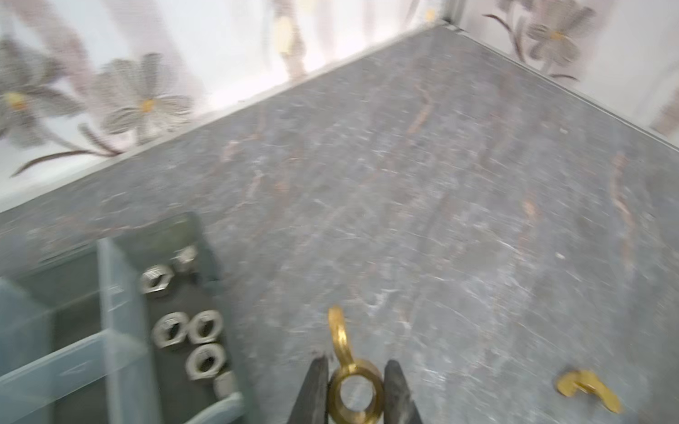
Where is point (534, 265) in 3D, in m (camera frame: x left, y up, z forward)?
(-0.190, -0.049, 0.290)

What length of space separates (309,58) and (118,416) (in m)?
0.46

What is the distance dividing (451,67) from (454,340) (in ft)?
1.31

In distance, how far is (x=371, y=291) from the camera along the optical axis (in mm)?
274

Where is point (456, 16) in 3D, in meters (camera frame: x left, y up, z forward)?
(-0.241, 0.377, 0.599)

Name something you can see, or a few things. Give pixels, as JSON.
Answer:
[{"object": "brass wing nut", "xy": [357, 423]}]

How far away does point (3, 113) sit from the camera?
30.8 centimetres

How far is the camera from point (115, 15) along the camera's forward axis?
0.31 m

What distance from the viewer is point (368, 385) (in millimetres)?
234

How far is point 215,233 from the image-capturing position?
0.31 meters

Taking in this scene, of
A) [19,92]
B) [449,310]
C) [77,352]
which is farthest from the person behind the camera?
[19,92]

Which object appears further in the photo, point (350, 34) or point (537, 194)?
point (350, 34)

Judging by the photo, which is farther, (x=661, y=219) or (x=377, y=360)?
(x=661, y=219)

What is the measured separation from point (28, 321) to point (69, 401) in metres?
0.06

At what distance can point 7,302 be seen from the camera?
0.729 feet

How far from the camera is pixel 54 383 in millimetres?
214

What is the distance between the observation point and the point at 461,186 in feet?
1.12

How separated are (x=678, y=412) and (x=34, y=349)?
0.48 metres
